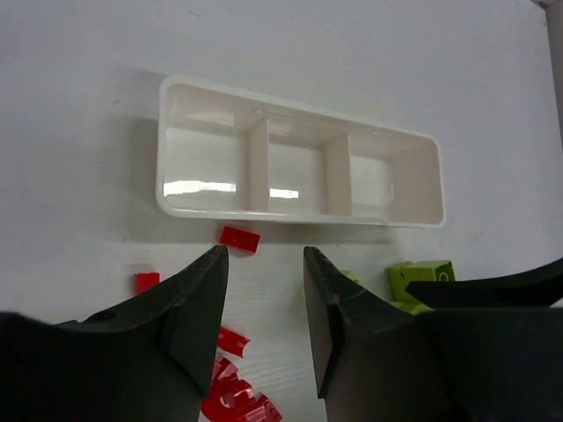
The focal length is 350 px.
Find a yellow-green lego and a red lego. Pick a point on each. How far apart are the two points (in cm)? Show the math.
Yellow-green lego: pixel (407, 272), depth ≈ 36.2 cm
Red lego: pixel (244, 241), depth ≈ 29.2 cm
Gap across the image ≈ 16.8 cm
Depth gap = 36.2 - 29.2 = 7.0 cm
Straight-line distance = √(gap across the image² + depth gap²) = √(16.8² + 7.0²) = 18.2 cm
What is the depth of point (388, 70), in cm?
42.9
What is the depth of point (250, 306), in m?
0.30
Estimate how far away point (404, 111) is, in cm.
43.4
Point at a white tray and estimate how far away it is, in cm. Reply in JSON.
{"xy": [244, 154], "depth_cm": 31.4}
